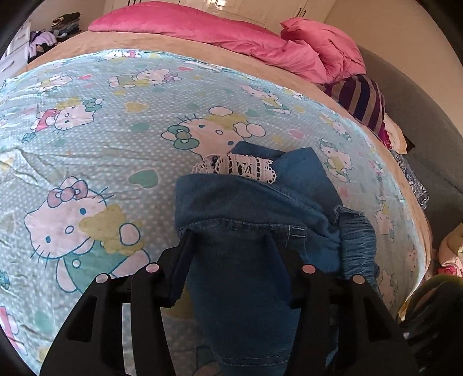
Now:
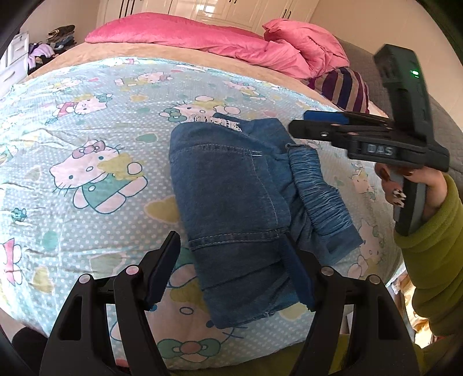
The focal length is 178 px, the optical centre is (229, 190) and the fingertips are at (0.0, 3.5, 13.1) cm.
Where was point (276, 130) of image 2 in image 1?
[316, 172]
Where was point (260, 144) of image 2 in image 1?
[304, 212]
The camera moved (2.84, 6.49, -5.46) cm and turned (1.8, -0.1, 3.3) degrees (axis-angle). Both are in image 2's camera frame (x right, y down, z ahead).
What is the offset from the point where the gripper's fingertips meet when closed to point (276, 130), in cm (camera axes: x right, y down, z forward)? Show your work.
Match in image 1: (316, 172)
Lens distortion: small
Without the rotation = (316, 172) rotated by (-1.8, 0.1, -3.3) degrees = (315, 173)
Shift in y = 173 - 130 = 43 px
Pixels from centre = 173 - 190 = -17 px
Depth = (focal length * move down - pixels from centre * move ahead) / shift = (178 * 6.49 - (-17) * (-5.46)) / 43 = (1155.22 - 92.82) / 43 = 1062.4 / 43 = 24.7 cm
Right of the camera ~ 6.9 cm
Down from the camera ~ -9.0 cm
Offset = (right, down, depth) - fingertips = (6.9, -9.0, 24.7) - (0.0, 3.5, 13.1) = (6.9, -12.5, 11.6) cm
Would closing now pinch that exact spot? no
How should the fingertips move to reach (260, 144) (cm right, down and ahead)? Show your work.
Match in image 1: (304, 212)
Lens distortion: small
Without the rotation = (304, 212) rotated by (-1.8, 0.1, -3.3) degrees = (306, 213)
Shift in y = 213 - 144 = 69 px
Pixels from centre = 213 - 190 = 23 px
Depth = (focal length * move down - pixels from centre * move ahead) / shift = (178 * 6.49 - 23 * (-5.46)) / 69 = (1155.22 - (-125.58)) / 69 = 1280.8 / 69 = 18.6 cm
Right of the camera ~ 3.3 cm
Down from the camera ~ -5.0 cm
Offset = (right, down, depth) - fingertips = (3.3, -5.0, 18.6) - (0.0, 3.5, 13.1) = (3.3, -8.5, 5.5) cm
Would closing now pinch that exact spot? no
